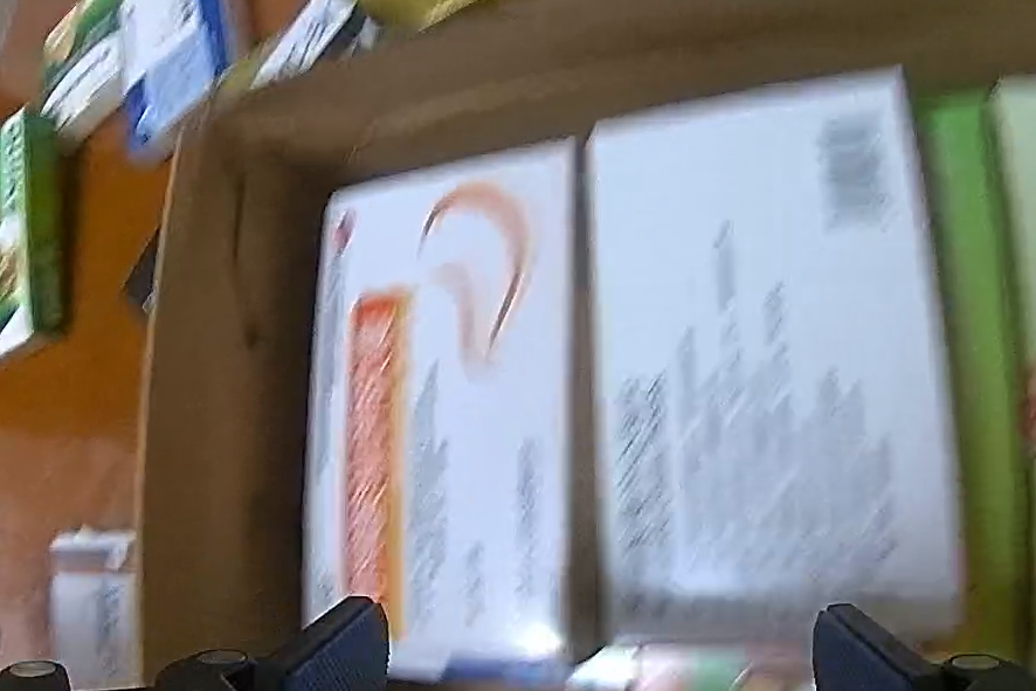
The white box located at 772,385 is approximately 3 inches in width.
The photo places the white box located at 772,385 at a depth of 7 inches.
